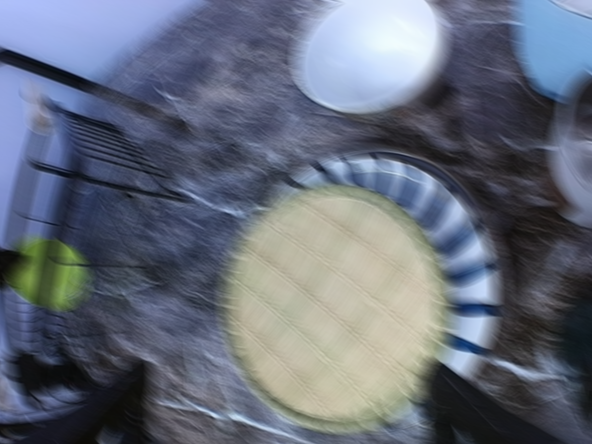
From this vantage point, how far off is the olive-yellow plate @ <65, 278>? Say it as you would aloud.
Forty-seven centimetres

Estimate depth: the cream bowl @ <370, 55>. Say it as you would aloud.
Twenty-four centimetres

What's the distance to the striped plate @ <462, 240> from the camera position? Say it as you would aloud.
Eighteen centimetres

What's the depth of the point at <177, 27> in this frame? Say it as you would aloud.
Forty-eight centimetres

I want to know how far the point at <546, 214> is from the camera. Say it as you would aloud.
Seventeen centimetres

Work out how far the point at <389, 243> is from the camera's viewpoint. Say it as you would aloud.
Twenty centimetres

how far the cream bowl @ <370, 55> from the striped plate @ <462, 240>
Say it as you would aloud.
Seventeen centimetres

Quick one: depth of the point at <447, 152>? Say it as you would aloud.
Twenty-one centimetres

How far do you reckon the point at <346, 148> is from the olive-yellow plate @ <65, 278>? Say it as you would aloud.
Fifty-three centimetres

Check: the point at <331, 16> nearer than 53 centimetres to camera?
Yes

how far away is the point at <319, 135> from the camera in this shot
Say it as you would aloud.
Twenty-eight centimetres

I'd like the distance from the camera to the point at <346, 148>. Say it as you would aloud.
Twenty-four centimetres

